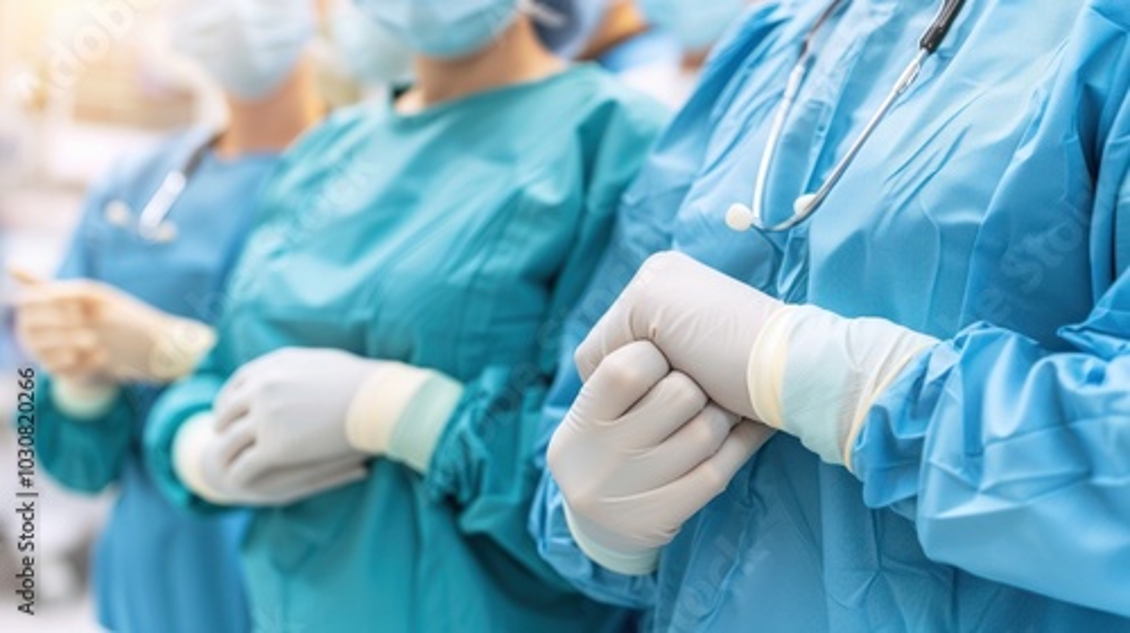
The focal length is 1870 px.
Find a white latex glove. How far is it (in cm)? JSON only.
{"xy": [758, 349], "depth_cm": 120.2}
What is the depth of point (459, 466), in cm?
154.6
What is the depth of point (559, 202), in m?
1.574
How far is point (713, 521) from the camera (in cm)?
132.2
